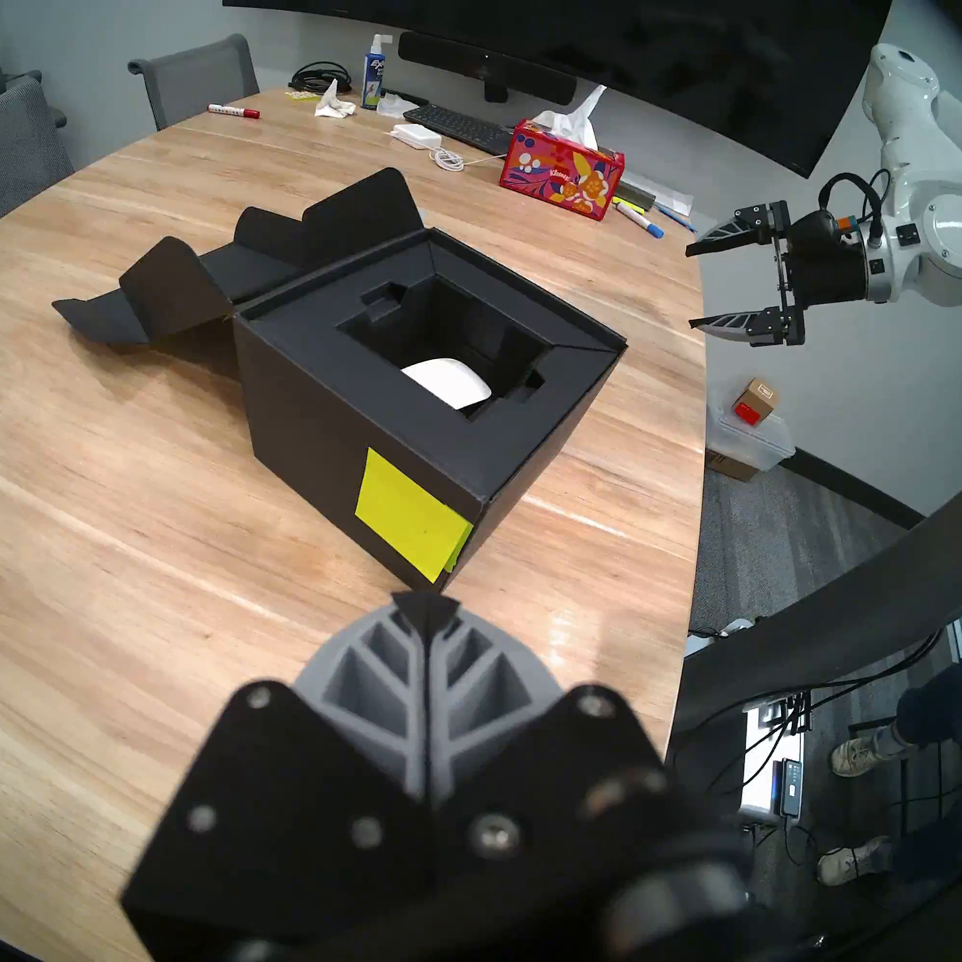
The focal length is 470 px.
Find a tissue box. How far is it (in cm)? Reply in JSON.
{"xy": [550, 168], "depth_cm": 87.4}
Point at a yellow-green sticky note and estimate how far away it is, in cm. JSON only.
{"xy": [425, 529], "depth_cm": 31.1}
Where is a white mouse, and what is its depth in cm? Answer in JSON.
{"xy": [442, 376], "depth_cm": 39.7}
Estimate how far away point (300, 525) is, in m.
0.392
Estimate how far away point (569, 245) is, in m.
0.820
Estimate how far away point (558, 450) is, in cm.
47.8
